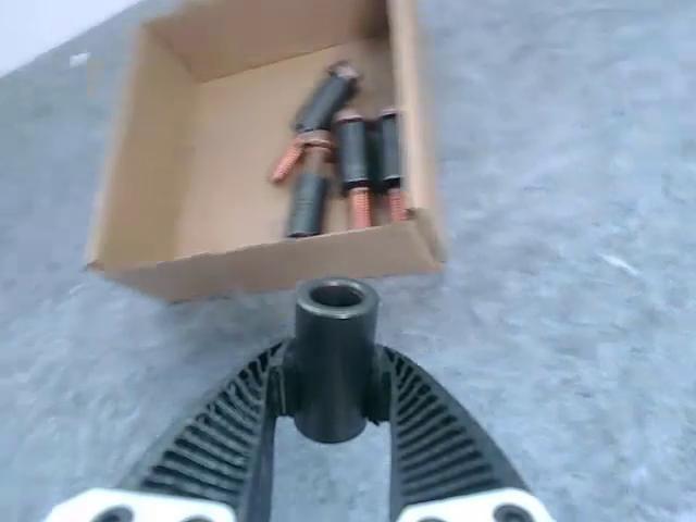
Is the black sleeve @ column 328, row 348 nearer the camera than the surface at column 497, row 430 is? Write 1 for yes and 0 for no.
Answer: 1
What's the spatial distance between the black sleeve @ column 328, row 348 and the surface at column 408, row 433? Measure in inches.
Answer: 1.0 in or so.
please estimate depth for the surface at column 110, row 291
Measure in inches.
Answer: Roughly 10.8 in from the viewpoint.
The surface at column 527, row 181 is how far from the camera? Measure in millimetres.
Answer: It's 217 mm away.
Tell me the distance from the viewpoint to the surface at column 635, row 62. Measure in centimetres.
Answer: About 22.1 cm from the camera.
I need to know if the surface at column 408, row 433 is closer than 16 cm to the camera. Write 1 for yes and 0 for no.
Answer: 1
